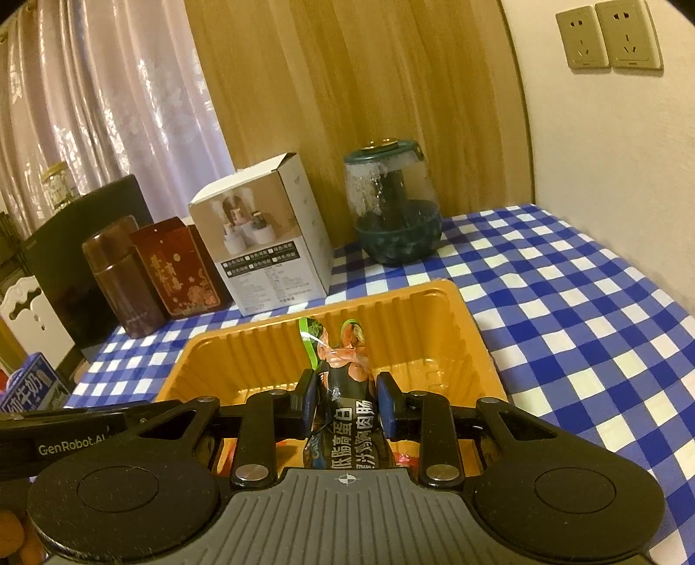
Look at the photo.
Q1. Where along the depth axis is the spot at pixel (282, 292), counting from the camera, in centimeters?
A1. roughly 44.2 centimeters

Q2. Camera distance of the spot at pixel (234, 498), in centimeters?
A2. roughly 4.8 centimeters

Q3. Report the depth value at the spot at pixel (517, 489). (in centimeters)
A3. roughly 4.7 centimeters

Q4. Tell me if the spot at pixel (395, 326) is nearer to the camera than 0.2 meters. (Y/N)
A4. N

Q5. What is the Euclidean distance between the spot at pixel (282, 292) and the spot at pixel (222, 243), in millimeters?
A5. roughly 107 millimeters

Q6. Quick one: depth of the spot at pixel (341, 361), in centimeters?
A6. roughly 14.2 centimeters

